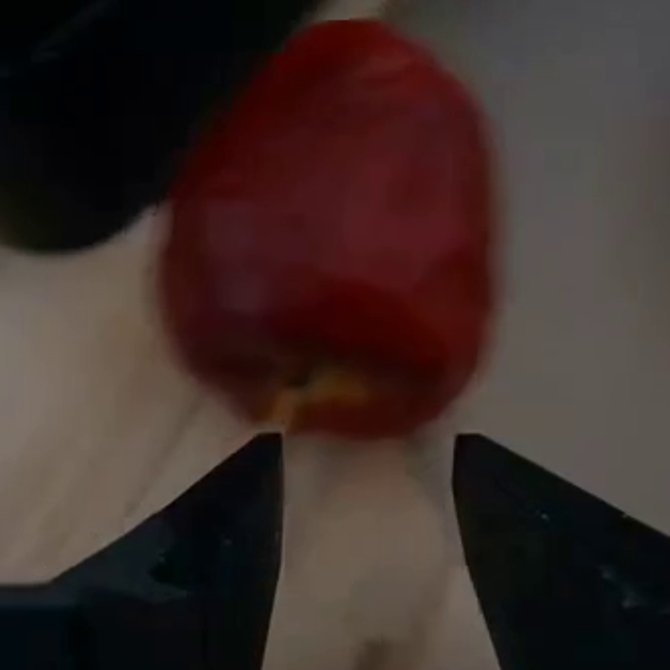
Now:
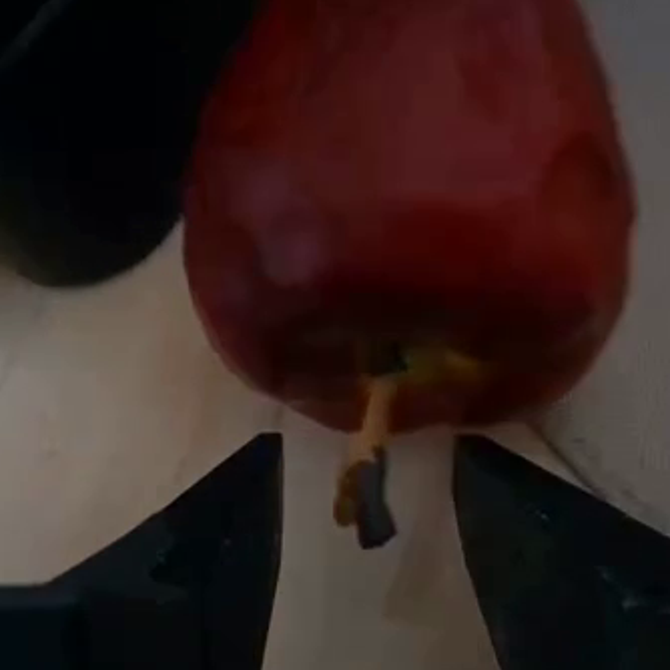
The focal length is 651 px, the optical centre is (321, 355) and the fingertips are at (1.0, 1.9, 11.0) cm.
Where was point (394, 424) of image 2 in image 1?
[297, 426]
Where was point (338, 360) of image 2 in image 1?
[259, 368]
